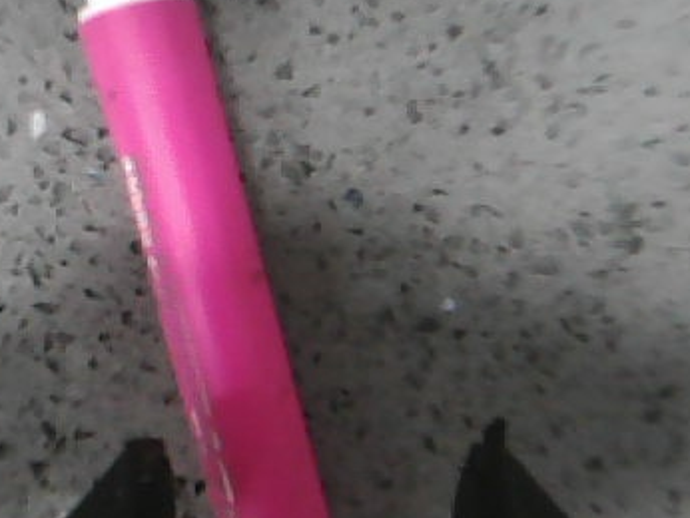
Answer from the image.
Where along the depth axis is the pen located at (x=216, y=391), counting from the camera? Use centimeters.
roughly 13.3 centimeters

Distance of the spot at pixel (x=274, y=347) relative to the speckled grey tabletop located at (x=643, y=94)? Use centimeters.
roughly 6.8 centimeters

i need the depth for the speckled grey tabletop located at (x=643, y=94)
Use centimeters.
roughly 15.1 centimeters

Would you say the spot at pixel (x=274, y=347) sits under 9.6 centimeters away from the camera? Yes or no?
no

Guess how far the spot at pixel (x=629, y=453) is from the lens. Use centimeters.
roughly 15.6 centimeters

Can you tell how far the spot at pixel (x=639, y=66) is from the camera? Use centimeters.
roughly 15.0 centimeters

